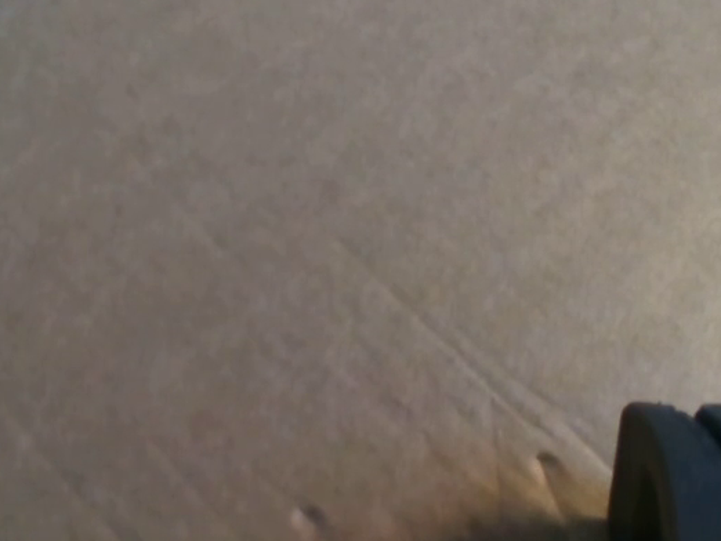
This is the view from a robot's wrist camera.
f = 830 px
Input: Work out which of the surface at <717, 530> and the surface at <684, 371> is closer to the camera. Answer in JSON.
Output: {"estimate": "surface at <717, 530>"}
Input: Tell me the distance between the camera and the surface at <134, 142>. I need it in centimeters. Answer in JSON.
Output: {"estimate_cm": 16.4}
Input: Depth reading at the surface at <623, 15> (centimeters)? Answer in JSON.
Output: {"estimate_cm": 21.6}
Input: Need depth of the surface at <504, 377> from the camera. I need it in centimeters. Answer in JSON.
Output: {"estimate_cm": 14.9}
